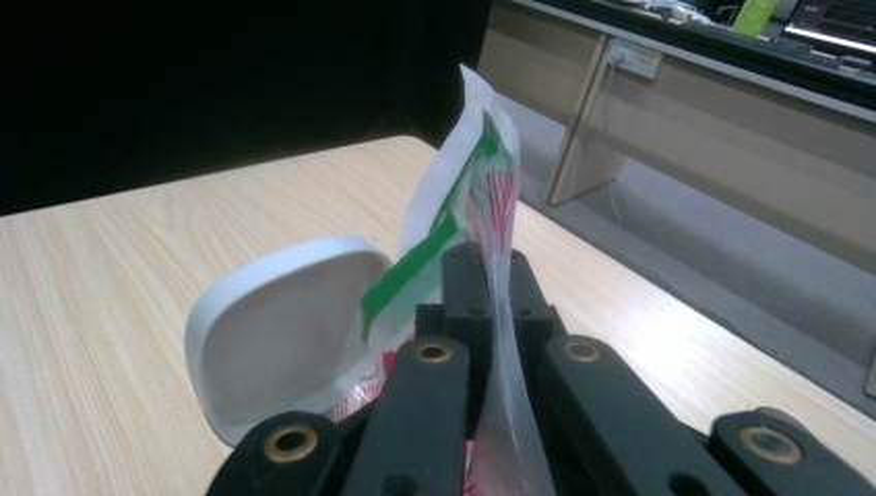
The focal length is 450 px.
need width of the white lid Answer: To fit around the white lid, the fingers should spread 6.2cm.
So how far away from us is the white lid in this picture? Answer: The white lid is at a depth of 15.5cm.
